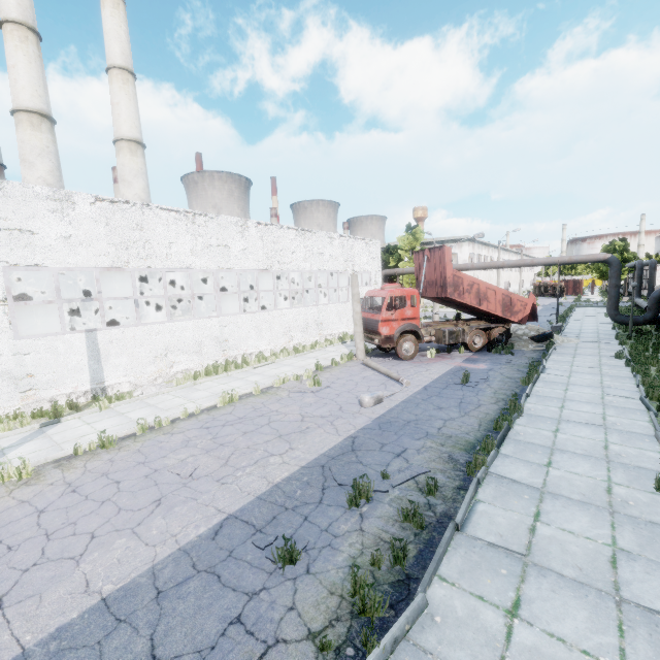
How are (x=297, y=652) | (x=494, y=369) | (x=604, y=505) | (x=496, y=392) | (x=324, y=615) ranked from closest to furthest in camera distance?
(x=297, y=652), (x=324, y=615), (x=604, y=505), (x=496, y=392), (x=494, y=369)

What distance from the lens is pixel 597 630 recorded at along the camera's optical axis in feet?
12.4

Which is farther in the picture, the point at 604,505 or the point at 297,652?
the point at 604,505

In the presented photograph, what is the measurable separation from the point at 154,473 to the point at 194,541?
2.77 metres

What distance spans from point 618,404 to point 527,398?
96.9 inches

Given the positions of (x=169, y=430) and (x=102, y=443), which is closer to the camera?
(x=102, y=443)

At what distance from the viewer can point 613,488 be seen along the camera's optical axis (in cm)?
629

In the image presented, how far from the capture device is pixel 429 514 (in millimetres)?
5820

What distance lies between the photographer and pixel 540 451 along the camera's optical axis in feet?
25.4

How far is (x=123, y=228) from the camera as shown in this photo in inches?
539

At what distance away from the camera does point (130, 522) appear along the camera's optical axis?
19.5ft

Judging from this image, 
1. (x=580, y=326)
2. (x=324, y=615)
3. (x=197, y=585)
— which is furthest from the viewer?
(x=580, y=326)

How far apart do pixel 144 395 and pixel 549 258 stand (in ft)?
84.8

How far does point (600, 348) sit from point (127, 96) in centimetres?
4231

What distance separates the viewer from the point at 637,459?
7.23m

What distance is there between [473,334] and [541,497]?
1309cm

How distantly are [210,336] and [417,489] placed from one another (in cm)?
1347

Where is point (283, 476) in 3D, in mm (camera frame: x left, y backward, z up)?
(1019, -7168, -3192)

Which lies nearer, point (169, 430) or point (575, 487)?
point (575, 487)

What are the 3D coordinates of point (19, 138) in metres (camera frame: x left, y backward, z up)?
(23.95, -25.42, 14.74)

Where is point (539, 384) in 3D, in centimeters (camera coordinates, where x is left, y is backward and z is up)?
(-800, -1259, -206)

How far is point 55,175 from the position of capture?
87.2ft

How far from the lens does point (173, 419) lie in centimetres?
1073
